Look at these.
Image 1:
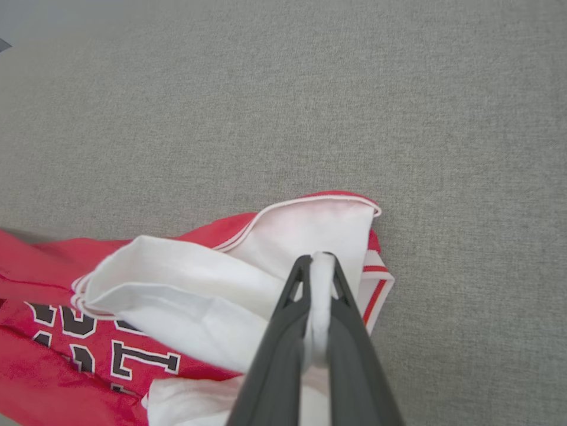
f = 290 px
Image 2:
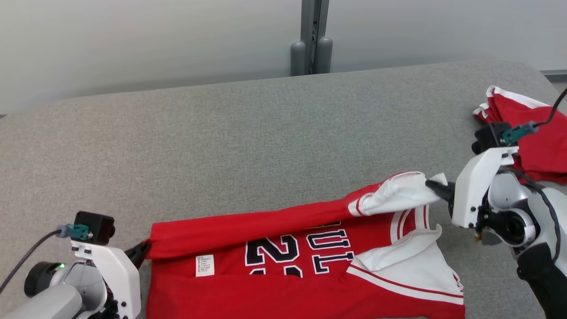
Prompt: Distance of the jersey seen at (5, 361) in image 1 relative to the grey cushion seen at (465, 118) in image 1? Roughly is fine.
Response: 38 cm

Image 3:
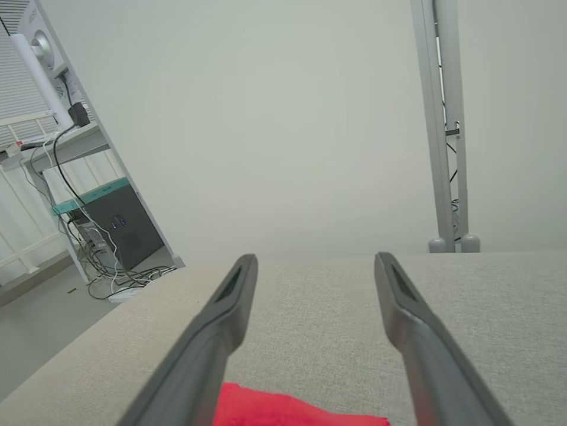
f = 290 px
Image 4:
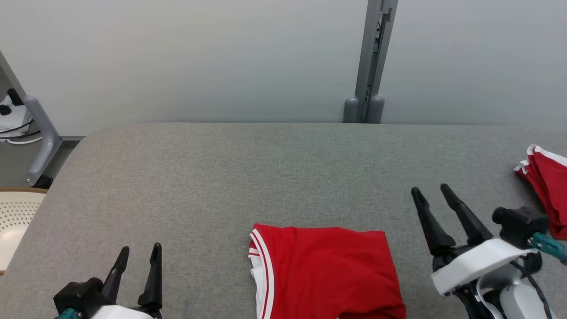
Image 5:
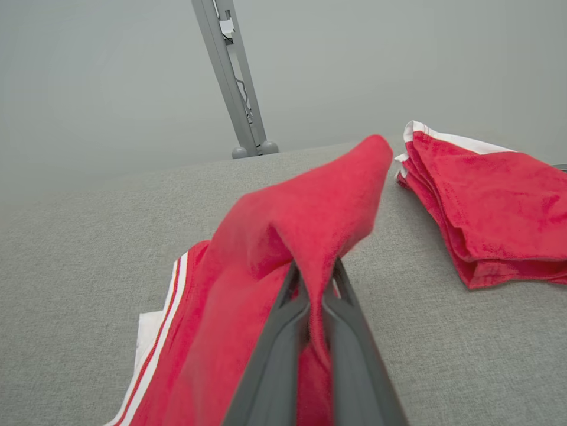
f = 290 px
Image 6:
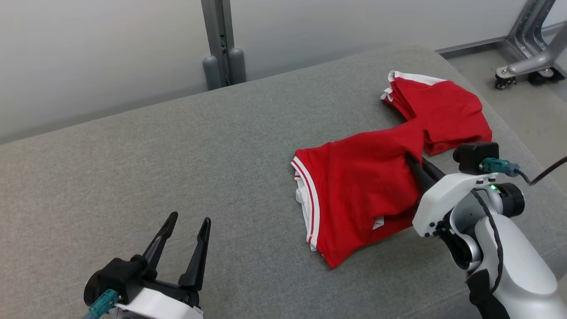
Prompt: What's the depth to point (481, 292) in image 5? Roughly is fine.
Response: 21 cm

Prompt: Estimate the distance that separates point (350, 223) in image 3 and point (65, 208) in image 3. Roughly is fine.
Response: 147 cm

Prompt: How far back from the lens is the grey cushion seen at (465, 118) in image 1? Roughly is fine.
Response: 17 cm

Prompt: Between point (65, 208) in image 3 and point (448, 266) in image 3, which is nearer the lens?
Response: point (448, 266) in image 3

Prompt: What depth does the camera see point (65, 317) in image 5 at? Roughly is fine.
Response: 26 cm

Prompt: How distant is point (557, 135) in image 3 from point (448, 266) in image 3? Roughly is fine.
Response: 37 cm

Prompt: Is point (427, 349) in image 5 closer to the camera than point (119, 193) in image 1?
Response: yes

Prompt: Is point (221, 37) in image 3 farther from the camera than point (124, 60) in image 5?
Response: yes

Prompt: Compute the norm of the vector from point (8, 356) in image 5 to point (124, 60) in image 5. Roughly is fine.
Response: 55 cm

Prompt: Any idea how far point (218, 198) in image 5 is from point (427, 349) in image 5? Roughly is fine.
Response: 27 cm

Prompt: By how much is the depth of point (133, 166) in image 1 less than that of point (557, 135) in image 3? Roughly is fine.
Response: 23 cm

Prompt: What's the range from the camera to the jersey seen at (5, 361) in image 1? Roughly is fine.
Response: 24 cm

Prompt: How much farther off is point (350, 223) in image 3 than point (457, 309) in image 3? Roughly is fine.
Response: 47 cm

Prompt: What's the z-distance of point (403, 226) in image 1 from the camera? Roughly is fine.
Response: 16 cm

